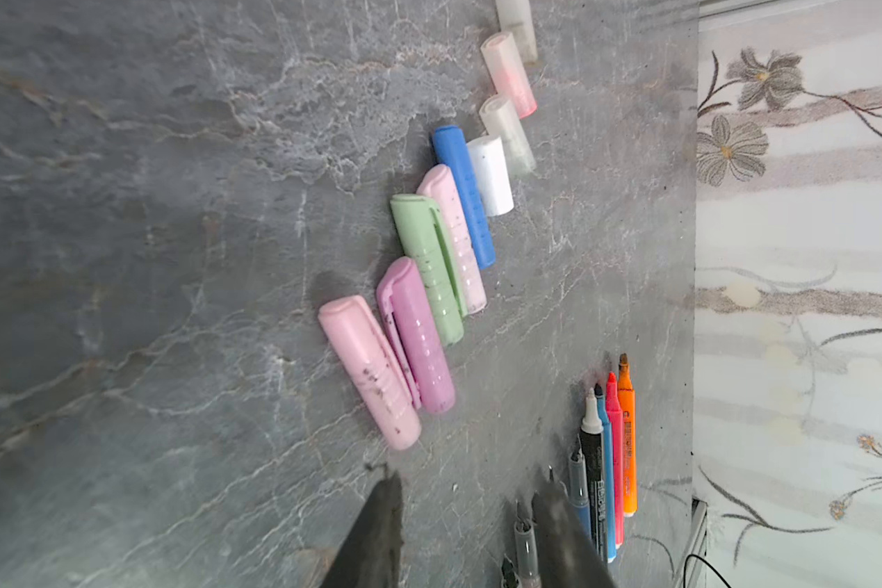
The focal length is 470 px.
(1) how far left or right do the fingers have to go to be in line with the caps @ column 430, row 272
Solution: 1.3 centimetres to the left to line up with the caps @ column 430, row 272.
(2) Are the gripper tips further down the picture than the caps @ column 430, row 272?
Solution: Yes.
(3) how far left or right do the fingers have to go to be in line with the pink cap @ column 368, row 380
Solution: 3.1 centimetres to the left to line up with the pink cap @ column 368, row 380.
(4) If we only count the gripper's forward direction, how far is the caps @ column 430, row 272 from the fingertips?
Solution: Approx. 8.4 centimetres.
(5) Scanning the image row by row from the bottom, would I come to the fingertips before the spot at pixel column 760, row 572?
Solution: No.
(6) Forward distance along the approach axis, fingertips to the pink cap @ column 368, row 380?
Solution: I'd say 4.9 centimetres.
